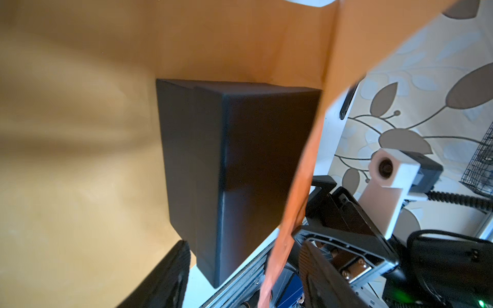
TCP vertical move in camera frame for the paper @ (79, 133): Up
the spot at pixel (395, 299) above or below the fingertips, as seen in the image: Below
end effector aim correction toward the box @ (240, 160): Left: 0.3 cm; up: 4.0 cm
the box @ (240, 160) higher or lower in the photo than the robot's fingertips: Higher
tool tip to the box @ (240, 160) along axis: 2.4 cm
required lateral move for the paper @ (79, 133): Left
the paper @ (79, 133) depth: 9.8 cm
